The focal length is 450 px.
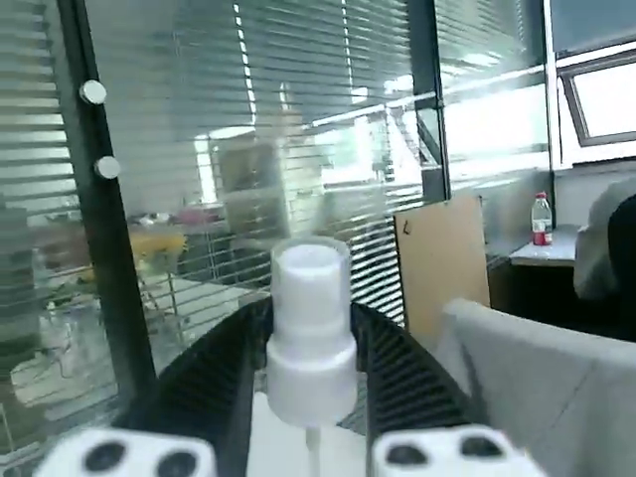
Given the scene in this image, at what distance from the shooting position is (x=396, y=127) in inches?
43.95

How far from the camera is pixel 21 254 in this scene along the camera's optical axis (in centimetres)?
58.1

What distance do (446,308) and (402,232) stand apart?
577 mm

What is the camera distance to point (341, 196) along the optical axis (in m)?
0.988

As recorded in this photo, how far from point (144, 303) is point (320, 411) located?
63.3 cm

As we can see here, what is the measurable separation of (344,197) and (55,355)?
0.611 meters

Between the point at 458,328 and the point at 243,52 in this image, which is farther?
the point at 243,52

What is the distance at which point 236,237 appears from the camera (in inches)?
31.53

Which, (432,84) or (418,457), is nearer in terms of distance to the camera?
(418,457)

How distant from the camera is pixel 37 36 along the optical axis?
57.0 centimetres

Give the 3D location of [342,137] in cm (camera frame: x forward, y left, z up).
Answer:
(98.4, -3.2, 22.3)

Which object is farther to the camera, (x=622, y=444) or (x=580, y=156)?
(x=580, y=156)

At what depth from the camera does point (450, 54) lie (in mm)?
1282

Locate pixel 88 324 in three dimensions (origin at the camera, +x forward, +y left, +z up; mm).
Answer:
(645, 342, -123)

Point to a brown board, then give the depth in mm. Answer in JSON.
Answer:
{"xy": [442, 262], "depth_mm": 1240}

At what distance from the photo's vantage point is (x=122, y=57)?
2.127ft

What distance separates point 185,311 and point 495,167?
116.9cm

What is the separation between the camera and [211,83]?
752mm
